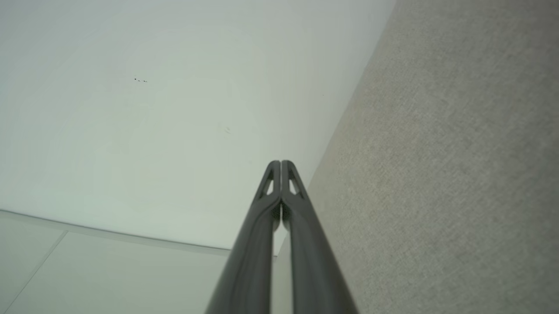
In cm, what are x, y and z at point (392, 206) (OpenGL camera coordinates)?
(11.1, -5.0, -20.6)

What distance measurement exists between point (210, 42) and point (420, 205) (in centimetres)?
51.4

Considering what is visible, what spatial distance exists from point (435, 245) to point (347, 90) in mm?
481

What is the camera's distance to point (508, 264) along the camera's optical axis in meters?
0.111

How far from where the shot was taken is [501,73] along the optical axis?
0.437ft

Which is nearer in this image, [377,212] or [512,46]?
[512,46]

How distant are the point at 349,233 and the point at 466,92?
7.58 inches

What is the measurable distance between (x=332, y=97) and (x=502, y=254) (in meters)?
0.510

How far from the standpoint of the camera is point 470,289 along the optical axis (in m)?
0.127

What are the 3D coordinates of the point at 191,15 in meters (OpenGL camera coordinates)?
(-0.194, 0.313, -0.474)

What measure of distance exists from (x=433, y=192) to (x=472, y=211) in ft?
0.105

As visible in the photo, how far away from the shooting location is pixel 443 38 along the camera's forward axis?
0.614ft

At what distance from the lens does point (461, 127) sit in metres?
0.155

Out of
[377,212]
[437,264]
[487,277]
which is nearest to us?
[487,277]

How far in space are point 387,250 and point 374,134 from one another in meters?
0.136

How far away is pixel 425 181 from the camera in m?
0.176

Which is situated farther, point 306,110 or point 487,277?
point 306,110

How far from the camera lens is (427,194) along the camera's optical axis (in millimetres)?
171

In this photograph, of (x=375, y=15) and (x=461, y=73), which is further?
(x=375, y=15)

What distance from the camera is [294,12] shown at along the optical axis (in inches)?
18.83

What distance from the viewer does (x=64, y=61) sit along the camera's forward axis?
1.625 ft

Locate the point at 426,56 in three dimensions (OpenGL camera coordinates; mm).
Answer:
(144, 95, -203)

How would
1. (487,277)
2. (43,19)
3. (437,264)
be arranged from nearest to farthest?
(487,277), (437,264), (43,19)
